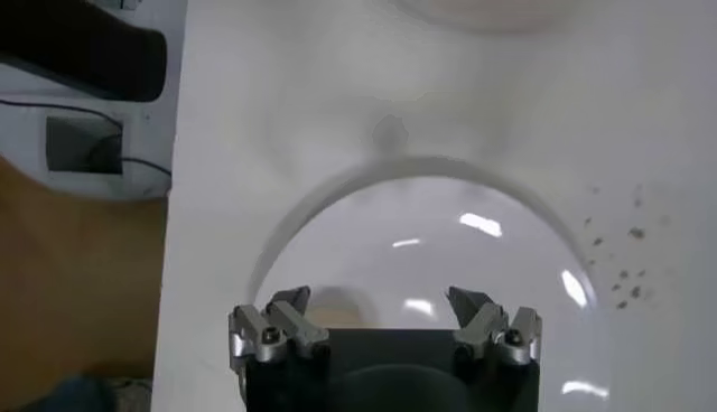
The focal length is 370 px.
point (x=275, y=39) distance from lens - 34.3 centimetres
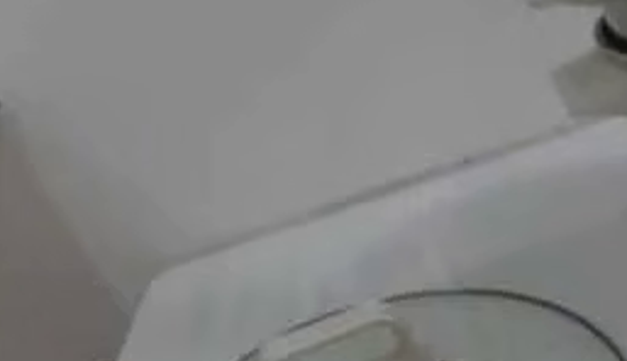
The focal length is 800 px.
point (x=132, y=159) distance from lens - 77.3 centimetres
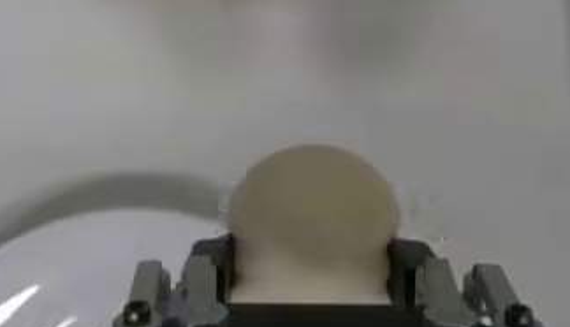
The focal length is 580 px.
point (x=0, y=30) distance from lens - 41.4 centimetres
